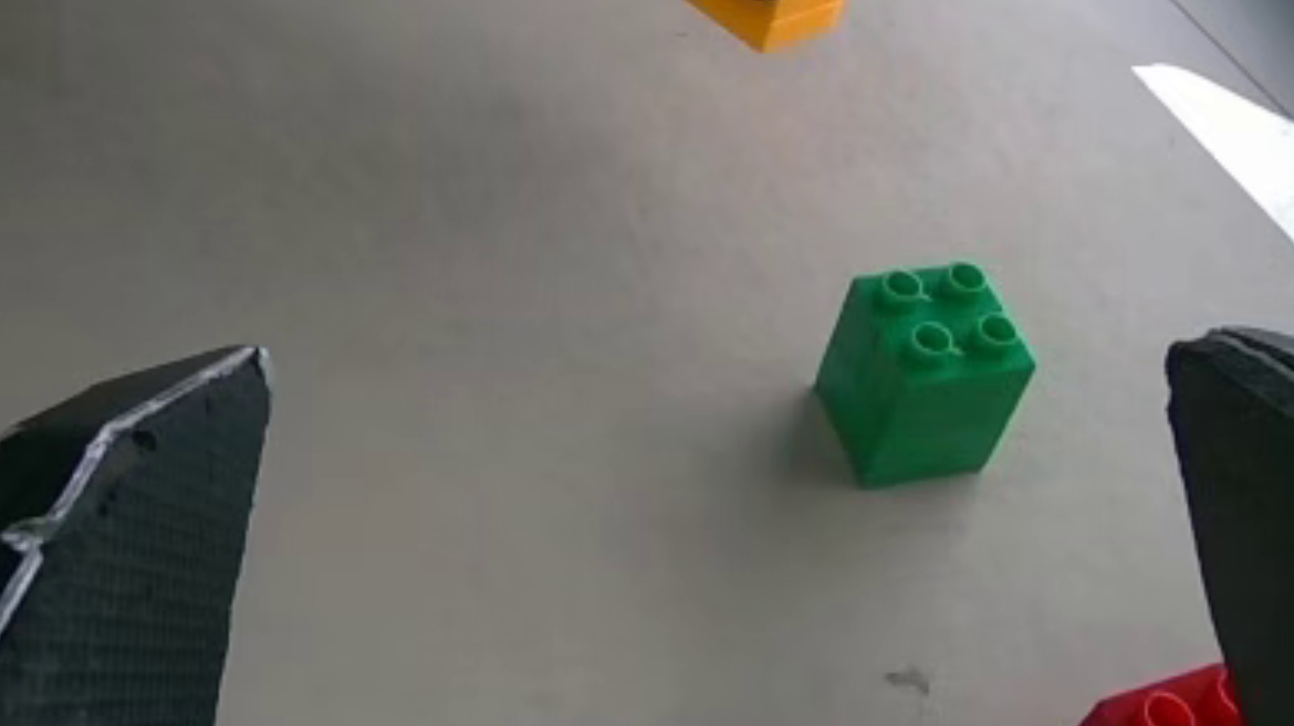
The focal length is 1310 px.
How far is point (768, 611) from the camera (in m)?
0.252
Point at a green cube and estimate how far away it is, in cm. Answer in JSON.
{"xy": [927, 369], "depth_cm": 25.5}
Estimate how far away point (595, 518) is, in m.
0.263
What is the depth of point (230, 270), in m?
0.297
